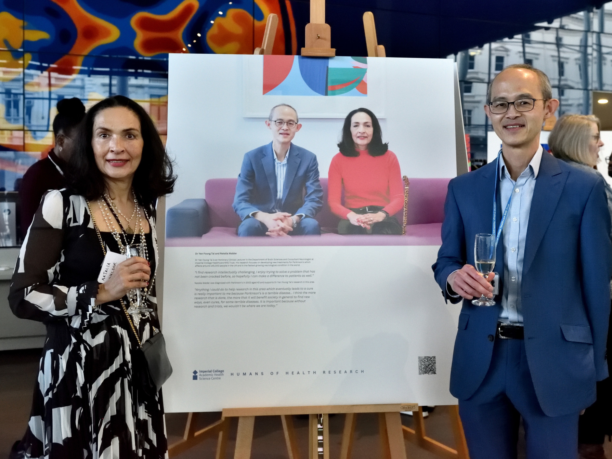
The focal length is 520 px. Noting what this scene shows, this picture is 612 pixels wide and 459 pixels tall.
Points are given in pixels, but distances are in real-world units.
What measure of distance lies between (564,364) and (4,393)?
14.6 feet

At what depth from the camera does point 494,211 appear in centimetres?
182

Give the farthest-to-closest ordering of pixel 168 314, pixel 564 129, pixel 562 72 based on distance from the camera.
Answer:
pixel 562 72
pixel 564 129
pixel 168 314

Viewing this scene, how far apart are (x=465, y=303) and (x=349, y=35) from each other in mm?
5348

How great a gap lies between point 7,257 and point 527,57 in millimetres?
7319

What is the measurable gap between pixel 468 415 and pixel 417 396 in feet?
1.47

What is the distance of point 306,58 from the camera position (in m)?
2.38

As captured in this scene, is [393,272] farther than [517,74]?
Yes

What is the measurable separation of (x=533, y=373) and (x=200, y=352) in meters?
1.29

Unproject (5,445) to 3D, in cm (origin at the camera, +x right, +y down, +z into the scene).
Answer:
(-196, 141, 344)

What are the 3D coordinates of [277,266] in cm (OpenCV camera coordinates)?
(-12, 16, 227)

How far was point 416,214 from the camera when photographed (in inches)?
93.6

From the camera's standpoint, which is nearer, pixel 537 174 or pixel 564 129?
pixel 537 174

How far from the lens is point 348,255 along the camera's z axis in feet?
7.55

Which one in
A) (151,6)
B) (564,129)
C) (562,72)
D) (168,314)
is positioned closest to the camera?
(168,314)

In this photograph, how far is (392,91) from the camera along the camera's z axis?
2.39 meters

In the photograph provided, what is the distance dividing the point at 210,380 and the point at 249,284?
436mm

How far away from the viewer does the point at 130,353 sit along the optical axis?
1780mm

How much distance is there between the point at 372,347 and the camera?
2.29 meters

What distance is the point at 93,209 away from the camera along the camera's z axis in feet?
5.87

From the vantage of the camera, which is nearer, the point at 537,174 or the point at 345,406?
the point at 537,174

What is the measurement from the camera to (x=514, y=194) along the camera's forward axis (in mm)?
1796

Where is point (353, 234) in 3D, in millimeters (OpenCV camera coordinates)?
(208, 21, 2314)
